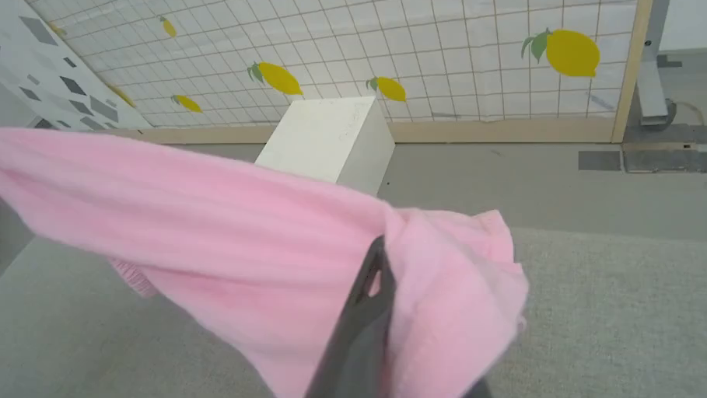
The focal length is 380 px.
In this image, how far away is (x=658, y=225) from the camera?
55.1cm

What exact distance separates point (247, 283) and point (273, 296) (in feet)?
0.04

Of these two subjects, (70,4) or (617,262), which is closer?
(617,262)

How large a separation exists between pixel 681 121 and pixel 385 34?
0.56m

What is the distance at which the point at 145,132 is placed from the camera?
49.78 inches

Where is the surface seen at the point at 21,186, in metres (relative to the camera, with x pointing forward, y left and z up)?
(0.176, 0.145, 0.005)

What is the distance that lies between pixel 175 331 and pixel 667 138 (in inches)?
31.60

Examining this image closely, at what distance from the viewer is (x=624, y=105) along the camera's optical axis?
0.61 metres

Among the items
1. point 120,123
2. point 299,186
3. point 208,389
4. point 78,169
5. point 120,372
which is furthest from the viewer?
point 120,123

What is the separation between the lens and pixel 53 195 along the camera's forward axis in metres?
0.17

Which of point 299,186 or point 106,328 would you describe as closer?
point 299,186

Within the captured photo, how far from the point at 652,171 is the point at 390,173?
0.49m

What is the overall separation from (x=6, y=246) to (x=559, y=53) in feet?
5.53

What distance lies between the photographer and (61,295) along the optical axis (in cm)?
41.6

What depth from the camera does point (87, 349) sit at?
34.7cm

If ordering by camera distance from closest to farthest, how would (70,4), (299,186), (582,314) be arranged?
(299,186)
(582,314)
(70,4)

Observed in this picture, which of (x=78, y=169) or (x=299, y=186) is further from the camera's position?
(x=78, y=169)

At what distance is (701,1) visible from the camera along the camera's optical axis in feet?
1.96

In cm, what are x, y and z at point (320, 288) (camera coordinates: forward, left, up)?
(12.8, 1.1, -3.0)

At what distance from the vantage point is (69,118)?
53.26 inches

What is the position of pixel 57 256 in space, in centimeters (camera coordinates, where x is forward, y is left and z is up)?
(47.4, 35.0, -6.9)

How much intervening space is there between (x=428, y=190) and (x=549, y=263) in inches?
20.91

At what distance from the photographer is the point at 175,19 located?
0.82 m
